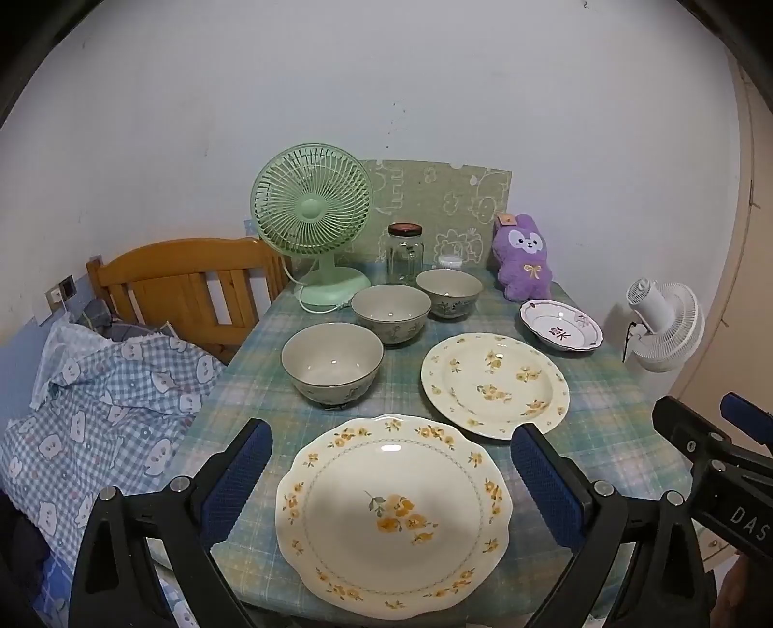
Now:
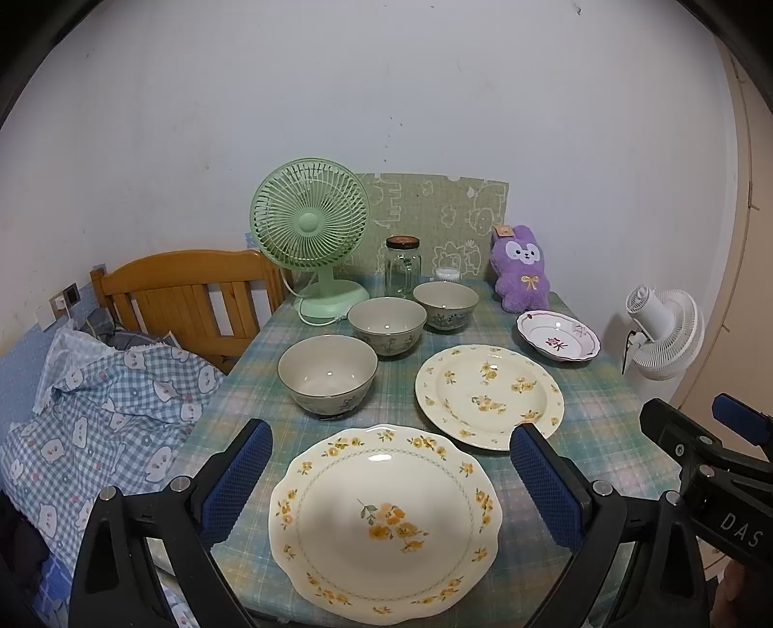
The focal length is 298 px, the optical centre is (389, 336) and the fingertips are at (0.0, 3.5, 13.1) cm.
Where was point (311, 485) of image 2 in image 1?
[317, 477]
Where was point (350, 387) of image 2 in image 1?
[355, 376]
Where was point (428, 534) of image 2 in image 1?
[438, 525]
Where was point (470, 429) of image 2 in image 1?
[478, 418]
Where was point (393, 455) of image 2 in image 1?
[401, 445]
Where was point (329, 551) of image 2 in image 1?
[338, 545]
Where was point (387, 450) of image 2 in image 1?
[394, 441]
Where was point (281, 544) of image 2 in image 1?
[289, 539]
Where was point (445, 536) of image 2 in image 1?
[454, 527]
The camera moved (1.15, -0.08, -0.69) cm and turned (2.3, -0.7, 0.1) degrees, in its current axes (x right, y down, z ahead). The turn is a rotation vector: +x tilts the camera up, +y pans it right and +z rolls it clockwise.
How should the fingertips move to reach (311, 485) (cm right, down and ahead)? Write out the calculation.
Match in image 1: (317, 477)
Lens distortion: too large to triangulate
Depth by eye ≈ 26.9 cm
Right of the camera ≈ -8.0 cm
Down from the camera ≈ 15.1 cm
Offset = (right, down, depth) − fingertips = (-8.0, 15.1, 26.9) − (0.0, 3.5, 13.1) = (-8.0, 11.6, 13.8) cm
If I closed now, would that point be between the fingertips? no
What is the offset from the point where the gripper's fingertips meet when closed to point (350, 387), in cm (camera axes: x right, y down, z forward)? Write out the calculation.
Match in image 1: (355, 376)
Lens distortion: small
Without the rotation = (355, 376) rotated by (-2.3, 0.7, -0.1) degrees = (359, 388)
Disparity in x = 359 − 350 = 9 px, too small to triangulate
Depth by eye ≈ 39.0 cm
Right of the camera ≈ -5.3 cm
Down from the camera ≈ 6.8 cm
Offset = (right, down, depth) − fingertips = (-5.3, 6.8, 39.0) − (0.0, 3.5, 13.1) = (-5.3, 3.3, 25.9) cm
If I closed now, would that point be between the fingertips? no
